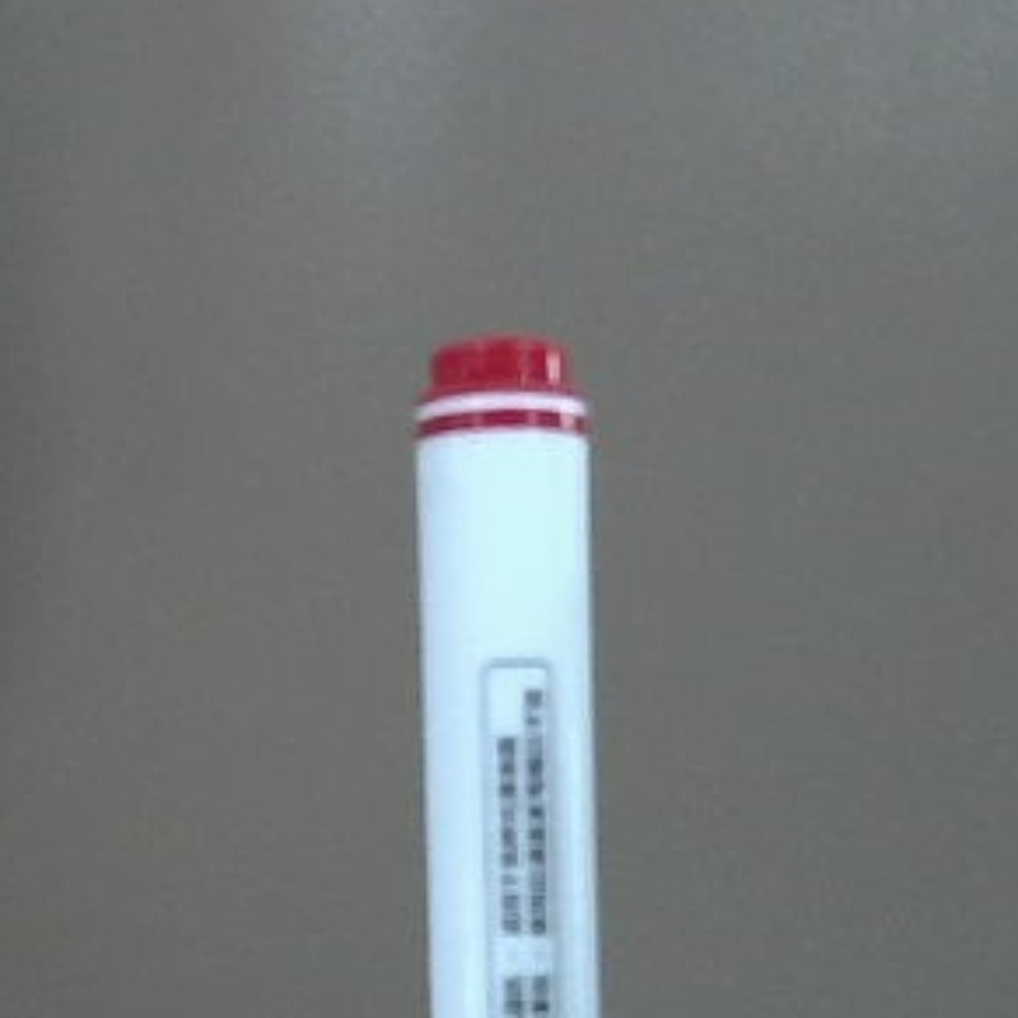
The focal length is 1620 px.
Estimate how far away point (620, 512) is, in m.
0.296
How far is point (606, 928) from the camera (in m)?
0.297
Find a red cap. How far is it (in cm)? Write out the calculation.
Position in the image: (488, 383)
Edges: (430, 387), (570, 383)
Size in the image = sqrt((570 - 430)^2 + (387 - 383)^2) = 140 px
Real size: about 1.2 cm
Distance from the camera = focal length * real size / size in the image = 1620 * 1.2 / 140 = 13.9 cm
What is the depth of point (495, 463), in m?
0.133
